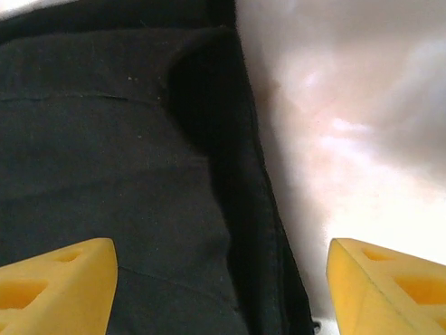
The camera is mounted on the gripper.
Query: How long is a straight line from the fingertips to the black skirt at <84, 145>?
A. 12 centimetres
B. 23 centimetres
Result: A
